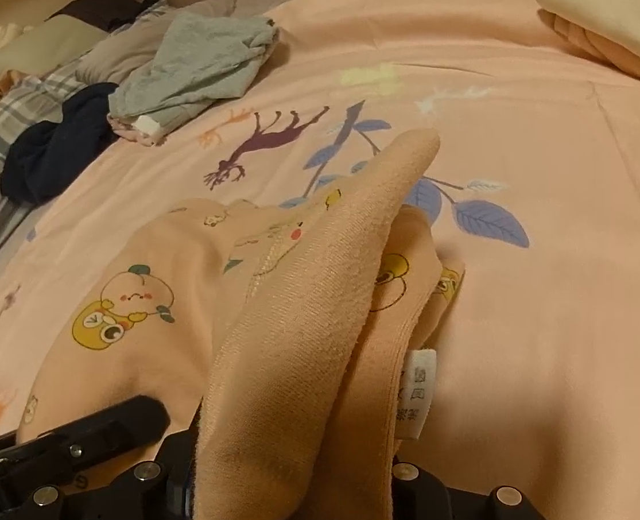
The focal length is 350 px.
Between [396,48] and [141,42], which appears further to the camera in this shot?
[141,42]

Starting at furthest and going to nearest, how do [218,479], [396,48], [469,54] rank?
[396,48] > [469,54] > [218,479]

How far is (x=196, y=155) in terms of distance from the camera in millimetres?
331

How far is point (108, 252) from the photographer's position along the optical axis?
266mm

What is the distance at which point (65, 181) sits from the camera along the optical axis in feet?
1.576

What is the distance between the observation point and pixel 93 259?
0.270 meters

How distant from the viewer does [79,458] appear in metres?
0.093

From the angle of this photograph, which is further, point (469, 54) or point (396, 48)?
point (396, 48)

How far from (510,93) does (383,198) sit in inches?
9.89

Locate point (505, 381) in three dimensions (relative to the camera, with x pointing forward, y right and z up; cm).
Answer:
(10.4, 6.5, -3.8)

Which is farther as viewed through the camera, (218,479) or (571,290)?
(571,290)

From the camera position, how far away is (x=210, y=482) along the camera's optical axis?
2.11 inches

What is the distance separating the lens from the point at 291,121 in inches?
12.19

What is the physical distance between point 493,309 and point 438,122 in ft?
0.536

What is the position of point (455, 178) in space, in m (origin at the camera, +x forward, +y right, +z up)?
(0.187, 0.076, 0.048)

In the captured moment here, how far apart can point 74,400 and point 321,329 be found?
0.402 feet

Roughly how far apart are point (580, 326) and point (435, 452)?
0.073 meters

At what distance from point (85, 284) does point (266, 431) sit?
0.264 meters

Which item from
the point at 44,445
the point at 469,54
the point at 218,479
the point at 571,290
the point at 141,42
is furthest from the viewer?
the point at 141,42

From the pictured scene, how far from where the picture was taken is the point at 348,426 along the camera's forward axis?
6.5 centimetres

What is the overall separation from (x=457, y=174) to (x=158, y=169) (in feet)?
0.982

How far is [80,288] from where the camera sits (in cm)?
24.5

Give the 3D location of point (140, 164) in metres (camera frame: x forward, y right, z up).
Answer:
(0.386, -0.214, 0.125)
